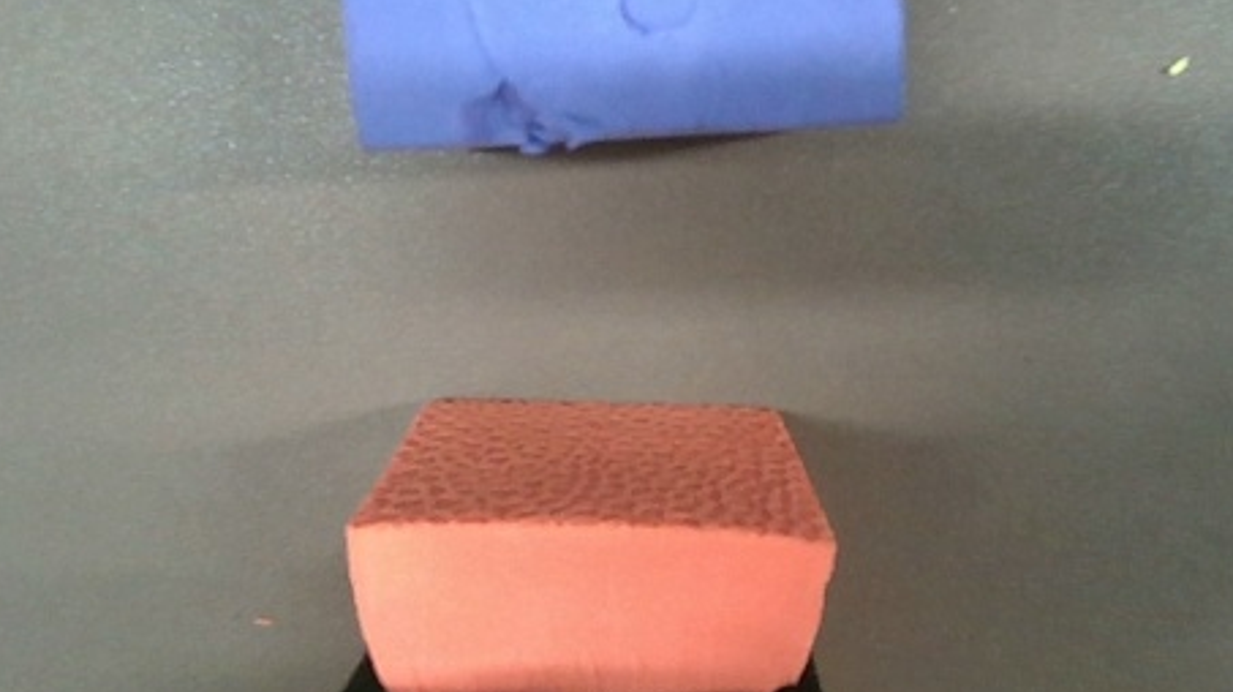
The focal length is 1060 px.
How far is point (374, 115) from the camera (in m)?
0.115
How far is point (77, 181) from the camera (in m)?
0.174
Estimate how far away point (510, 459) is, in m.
0.154
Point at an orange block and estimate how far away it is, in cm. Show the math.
Location: (589, 581)
Edges: (379, 674), (798, 674)
Span in pixels = 798 - 379 = 419 px
True span ≈ 5.2 cm
Distance = focal length × true span / span in pixels = 1060 × 5.2 / 419 = 13.2 cm
